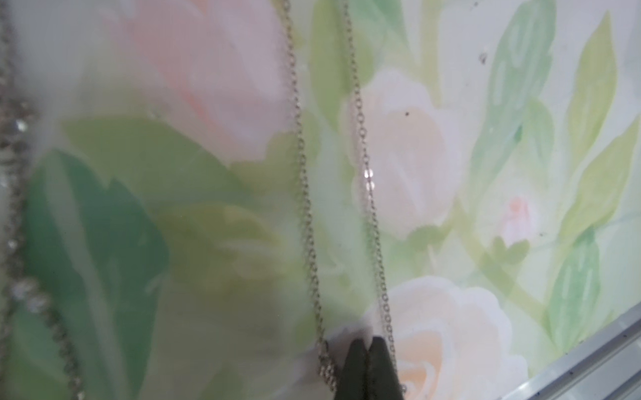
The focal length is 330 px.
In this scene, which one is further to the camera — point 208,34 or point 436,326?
point 436,326

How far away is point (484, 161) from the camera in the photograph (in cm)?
9.6

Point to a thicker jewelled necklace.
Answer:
[14,190]

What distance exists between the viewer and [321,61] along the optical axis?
78 mm

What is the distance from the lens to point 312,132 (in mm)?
81

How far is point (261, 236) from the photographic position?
85mm

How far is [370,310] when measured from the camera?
0.098 meters

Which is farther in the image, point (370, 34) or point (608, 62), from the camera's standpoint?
point (608, 62)

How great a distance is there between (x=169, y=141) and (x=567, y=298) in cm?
14.5

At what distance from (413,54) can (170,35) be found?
0.055 meters

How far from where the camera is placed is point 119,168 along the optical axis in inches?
2.91

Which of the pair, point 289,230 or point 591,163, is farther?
point 591,163

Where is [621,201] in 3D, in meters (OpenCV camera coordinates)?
(0.121, 0.001, 0.118)

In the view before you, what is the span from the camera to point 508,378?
0.123 meters

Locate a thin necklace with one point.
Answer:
(305, 173)

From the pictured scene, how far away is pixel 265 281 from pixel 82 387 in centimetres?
4.1

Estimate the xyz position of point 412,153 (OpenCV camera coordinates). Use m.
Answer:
(0.026, -0.012, 0.089)

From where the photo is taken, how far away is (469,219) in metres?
0.100
